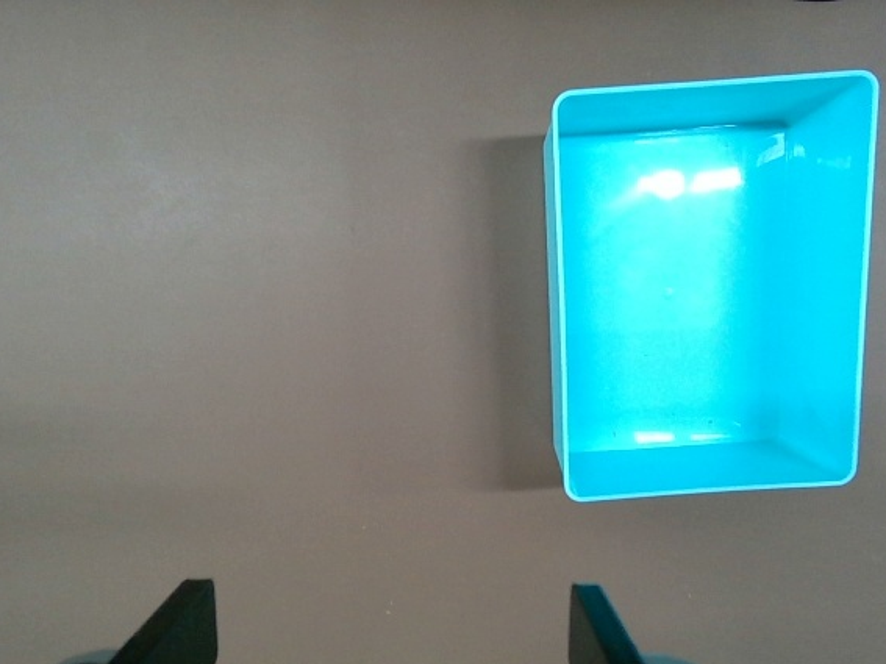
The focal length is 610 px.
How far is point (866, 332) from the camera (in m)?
0.578
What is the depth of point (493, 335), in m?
0.580
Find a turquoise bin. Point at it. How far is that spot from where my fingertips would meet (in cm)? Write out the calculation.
Where the fingertips would meet: pixel (398, 597), depth ≈ 16.4 cm
Turquoise bin: pixel (710, 202), depth ≈ 55.9 cm
Ahead = object depth - fingertip depth = 55.9 - 16.4 = 39.5 cm
Right of the fingertips ≈ 26.3 cm
Down from the fingertips ≈ -22.3 cm
Distance = √(ahead² + right² + down²) = √(39.5² + 26.3² + (-22.3)²) = 52.4 cm
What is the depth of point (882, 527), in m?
0.612
